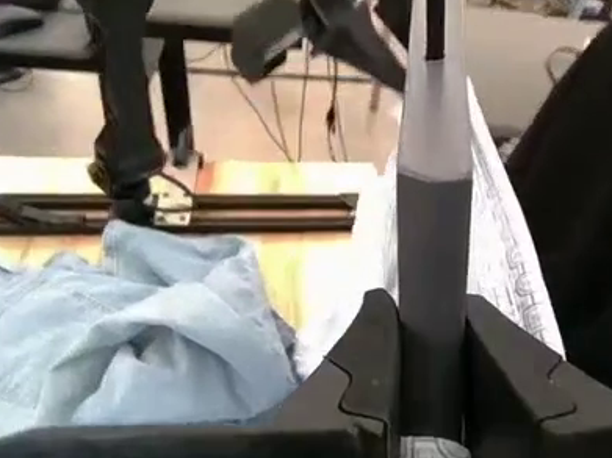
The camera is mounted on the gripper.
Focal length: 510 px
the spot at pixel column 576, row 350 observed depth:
45.0 cm
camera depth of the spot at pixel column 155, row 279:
70.6 cm
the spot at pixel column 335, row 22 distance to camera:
32.6 cm
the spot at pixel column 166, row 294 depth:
58.1 cm
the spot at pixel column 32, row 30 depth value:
102.1 cm
